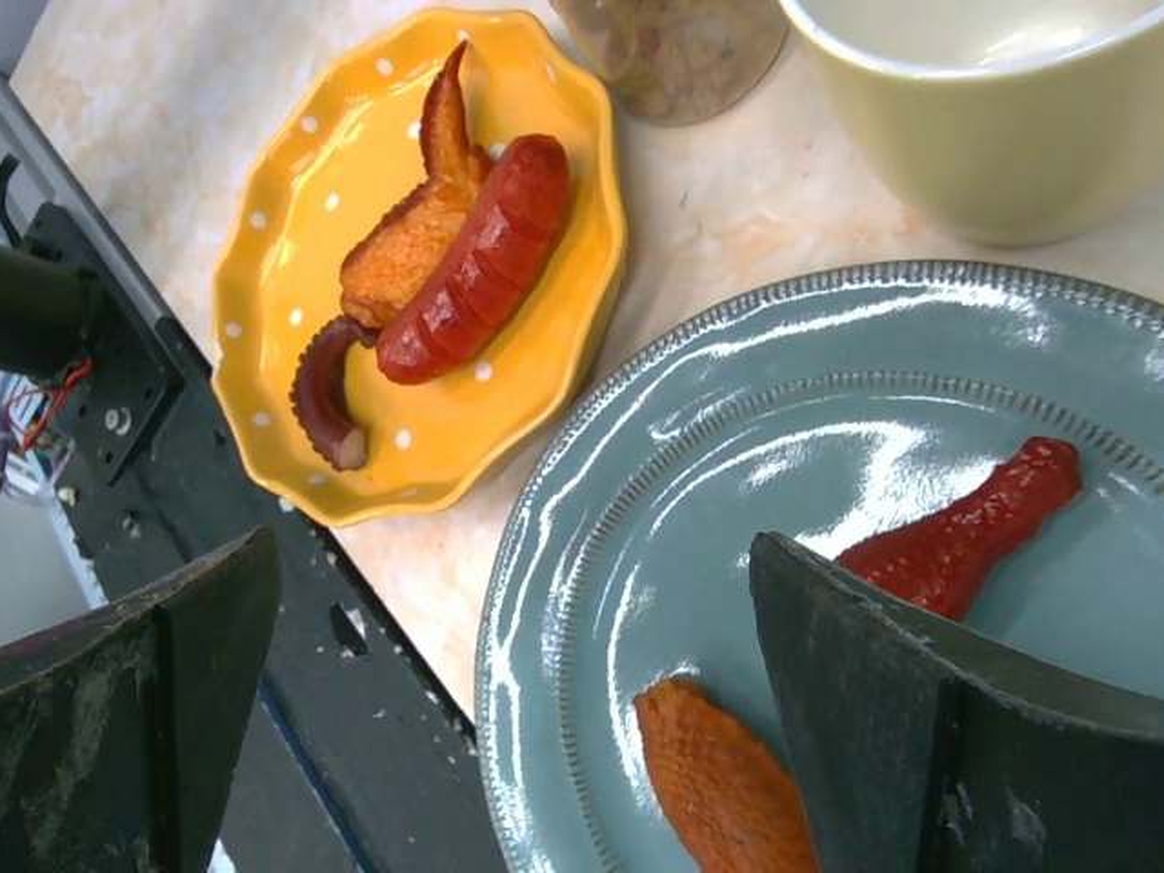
For the grey-blue plate located at (835,401) versus the yellow plate located at (337,168) in the camera frame, the vertical direction is down.
direction to move the grey-blue plate located at (835,401) to reach the sausage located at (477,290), left or right: left
Since the grey-blue plate located at (835,401) won't move, the yellow plate located at (337,168) must go to the right in the image to meet it.
toward the yellow plate located at (337,168), the camera-relative depth direction for the grey-blue plate located at (835,401): farther
